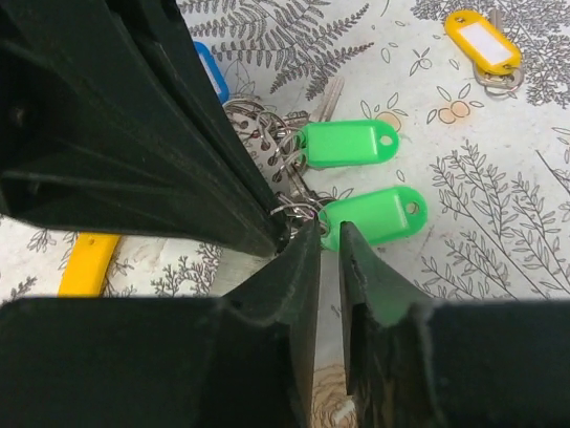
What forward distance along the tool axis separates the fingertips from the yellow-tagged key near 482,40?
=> ~0.111 metres
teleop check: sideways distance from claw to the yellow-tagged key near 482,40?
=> 0.079 metres right
